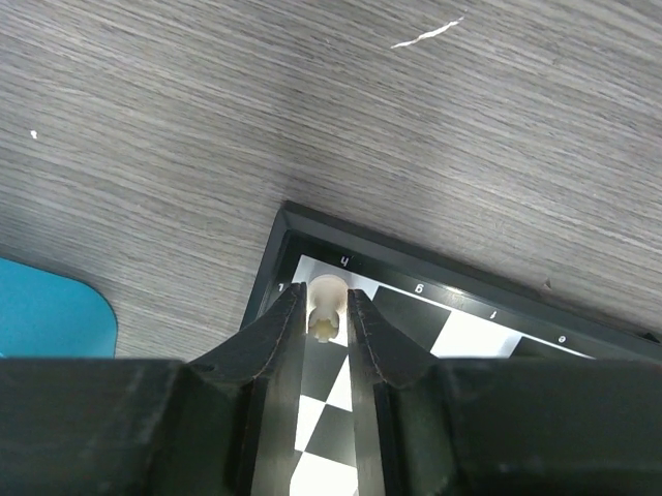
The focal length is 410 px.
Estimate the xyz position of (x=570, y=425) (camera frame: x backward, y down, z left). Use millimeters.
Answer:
(-31, 14, -18)

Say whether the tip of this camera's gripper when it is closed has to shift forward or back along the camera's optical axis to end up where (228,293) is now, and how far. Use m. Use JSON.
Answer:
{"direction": "forward", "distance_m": 0.034}

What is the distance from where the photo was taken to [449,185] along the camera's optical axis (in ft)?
0.529

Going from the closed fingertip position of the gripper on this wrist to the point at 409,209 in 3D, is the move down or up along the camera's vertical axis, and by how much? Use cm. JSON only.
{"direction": "up", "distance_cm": 3.4}

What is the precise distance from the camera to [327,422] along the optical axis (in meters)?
0.185

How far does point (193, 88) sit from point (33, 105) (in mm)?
66

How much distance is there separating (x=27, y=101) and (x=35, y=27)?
0.028m

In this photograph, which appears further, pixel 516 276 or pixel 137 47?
pixel 516 276

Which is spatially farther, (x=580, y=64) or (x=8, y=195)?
(x=8, y=195)

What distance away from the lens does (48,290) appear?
0.173 metres

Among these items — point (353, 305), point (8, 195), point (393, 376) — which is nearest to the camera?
point (393, 376)

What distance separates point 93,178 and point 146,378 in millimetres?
163

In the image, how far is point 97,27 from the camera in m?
0.148

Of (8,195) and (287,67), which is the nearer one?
(287,67)

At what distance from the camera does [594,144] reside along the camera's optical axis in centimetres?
15.3

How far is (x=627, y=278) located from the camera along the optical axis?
0.171 metres

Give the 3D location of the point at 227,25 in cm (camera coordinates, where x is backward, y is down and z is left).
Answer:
(-14.5, -8.0, 3.8)

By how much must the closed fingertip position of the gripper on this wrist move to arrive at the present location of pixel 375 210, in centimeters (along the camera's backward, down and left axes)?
(-1.7, -3.3, -2.1)

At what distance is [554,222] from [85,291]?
20.5 centimetres

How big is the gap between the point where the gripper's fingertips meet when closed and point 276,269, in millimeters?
24

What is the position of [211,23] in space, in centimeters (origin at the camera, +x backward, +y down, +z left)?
(-14.5, -8.1, 4.4)

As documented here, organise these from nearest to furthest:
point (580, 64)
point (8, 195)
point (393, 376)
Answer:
point (393, 376), point (580, 64), point (8, 195)

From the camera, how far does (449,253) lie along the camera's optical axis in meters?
0.171

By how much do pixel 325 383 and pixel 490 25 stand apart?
0.154 metres

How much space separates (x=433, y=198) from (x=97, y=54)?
0.140 meters

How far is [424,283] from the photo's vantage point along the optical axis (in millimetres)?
158

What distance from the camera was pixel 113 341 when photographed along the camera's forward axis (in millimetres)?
191
